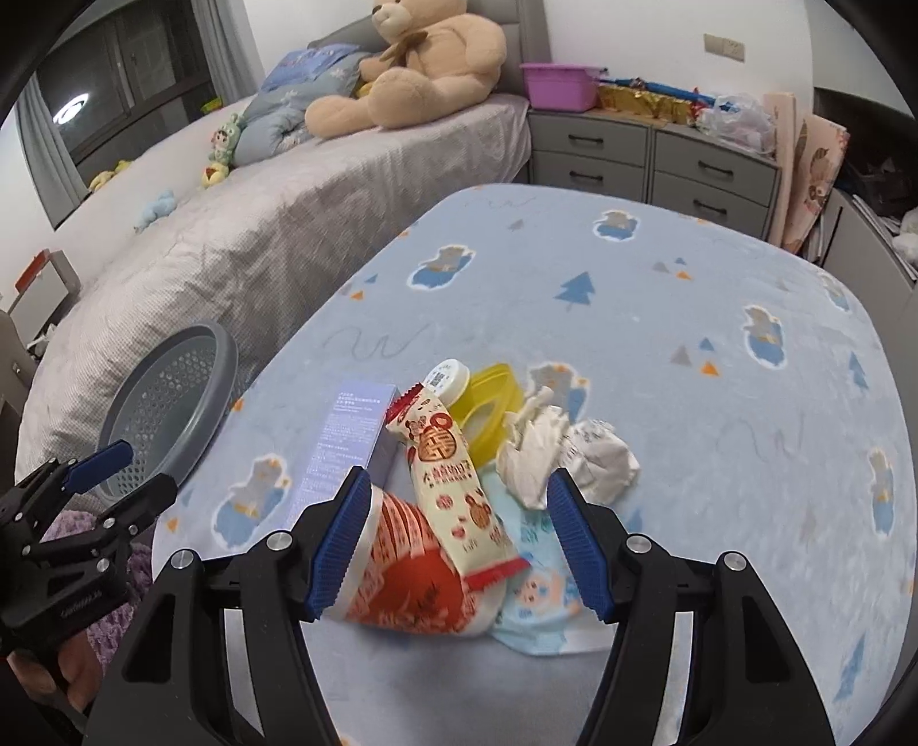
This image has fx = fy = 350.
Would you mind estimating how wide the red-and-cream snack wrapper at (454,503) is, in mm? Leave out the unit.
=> 30
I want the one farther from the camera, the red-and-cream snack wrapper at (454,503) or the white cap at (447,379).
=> white cap
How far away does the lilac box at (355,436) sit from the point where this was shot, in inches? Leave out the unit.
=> 8.3
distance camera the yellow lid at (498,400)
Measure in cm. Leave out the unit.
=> 19.0
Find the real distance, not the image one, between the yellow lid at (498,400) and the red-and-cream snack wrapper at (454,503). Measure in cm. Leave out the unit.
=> 6.9
